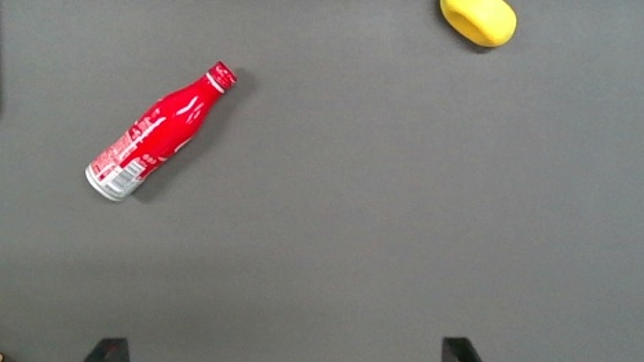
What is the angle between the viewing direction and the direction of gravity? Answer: 8°
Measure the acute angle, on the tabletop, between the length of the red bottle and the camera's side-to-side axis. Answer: 41°
